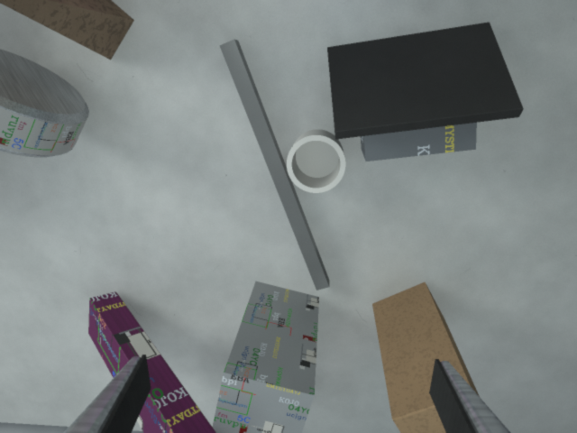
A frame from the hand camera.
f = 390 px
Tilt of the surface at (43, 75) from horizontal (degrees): 90
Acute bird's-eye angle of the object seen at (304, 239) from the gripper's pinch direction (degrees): 69
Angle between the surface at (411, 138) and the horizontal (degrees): 0
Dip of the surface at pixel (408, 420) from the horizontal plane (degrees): 1
